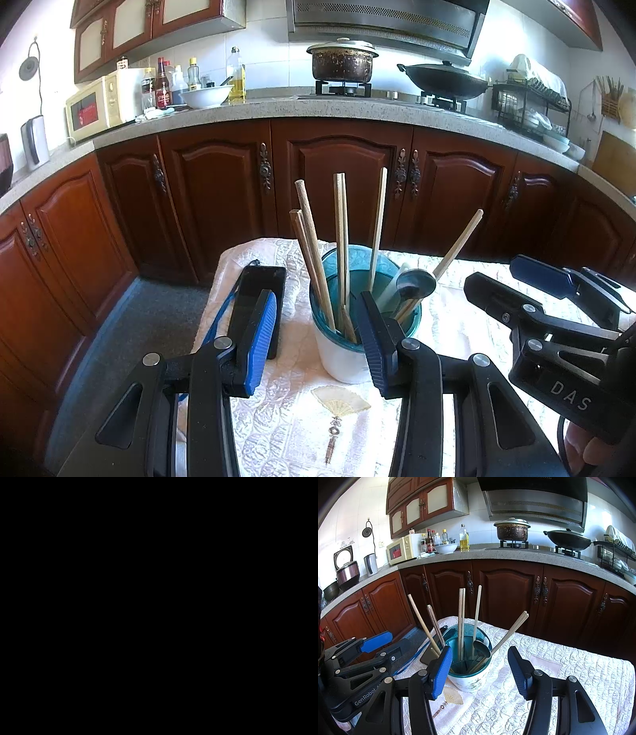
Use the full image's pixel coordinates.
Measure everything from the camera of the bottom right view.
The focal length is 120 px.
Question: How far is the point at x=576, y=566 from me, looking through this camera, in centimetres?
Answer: In camera coordinates, the point at x=576, y=566 has a depth of 40.6 cm.

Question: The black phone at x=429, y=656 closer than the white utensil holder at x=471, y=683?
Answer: no

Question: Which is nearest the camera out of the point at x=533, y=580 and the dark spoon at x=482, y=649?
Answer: Comparing how far the point at x=533, y=580 and the dark spoon at x=482, y=649 are from the camera, the nearer is the dark spoon at x=482, y=649.

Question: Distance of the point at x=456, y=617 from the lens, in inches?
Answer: Measured from the camera, the point at x=456, y=617 is 18.7 in away.

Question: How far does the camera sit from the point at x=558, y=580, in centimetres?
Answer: The camera sees the point at x=558, y=580 at a depth of 50.9 cm.

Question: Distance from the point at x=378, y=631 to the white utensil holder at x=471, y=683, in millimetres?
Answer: Taking depth into account, the white utensil holder at x=471, y=683 and the point at x=378, y=631 are 1098 mm apart.

